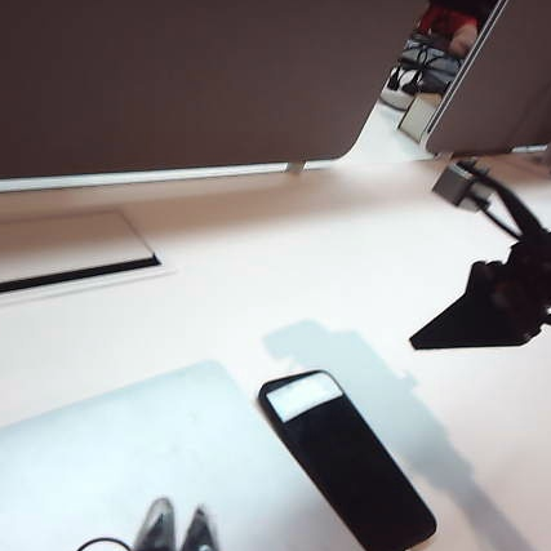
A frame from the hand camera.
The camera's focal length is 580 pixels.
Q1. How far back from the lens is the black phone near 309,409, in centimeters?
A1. ~49.4 centimeters

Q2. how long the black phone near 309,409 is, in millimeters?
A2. ~162 millimeters

